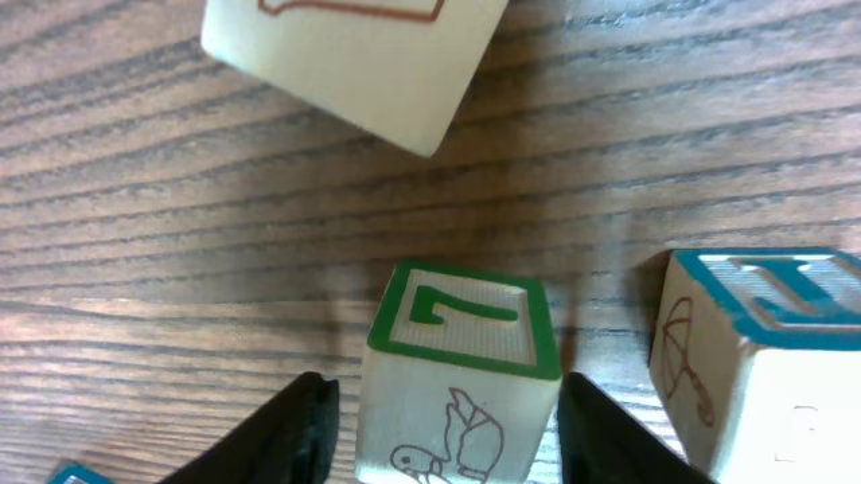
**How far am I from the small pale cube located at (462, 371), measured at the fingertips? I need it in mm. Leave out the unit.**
33

